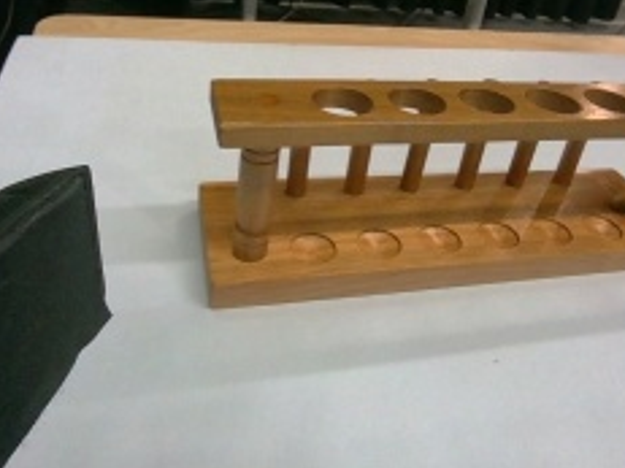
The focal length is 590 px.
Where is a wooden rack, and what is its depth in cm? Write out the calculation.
Pixel: (361, 234)
Edges: (482, 82), (482, 282)
Size in the image = 282 − 82 = 200 px
True size ≈ 9.1 cm
Distance = focal length × true size ÷ size in the image = 590 × 9.1 ÷ 200 = 26.8 cm
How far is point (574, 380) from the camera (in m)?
0.233
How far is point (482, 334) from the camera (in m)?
0.245
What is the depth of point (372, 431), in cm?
20.2
